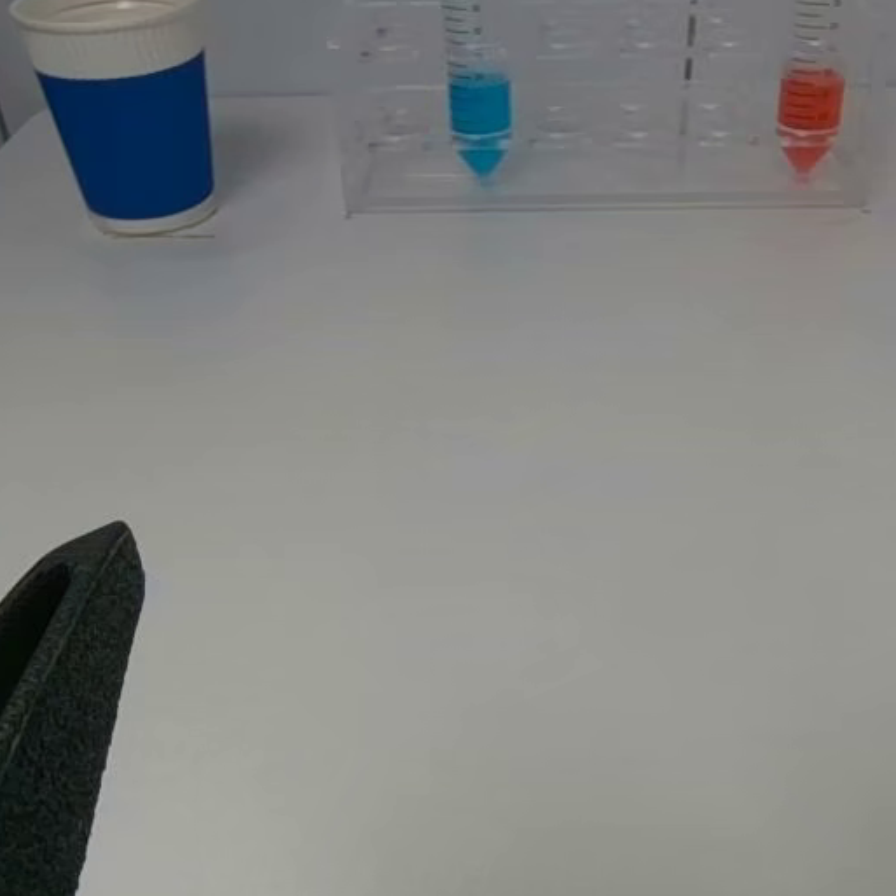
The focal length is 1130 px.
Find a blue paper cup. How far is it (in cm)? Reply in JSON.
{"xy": [116, 25], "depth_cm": 44.6}
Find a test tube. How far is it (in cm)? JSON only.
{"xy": [481, 95], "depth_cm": 49.8}
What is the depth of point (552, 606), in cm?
31.7
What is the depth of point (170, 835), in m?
0.26
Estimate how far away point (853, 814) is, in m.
0.26
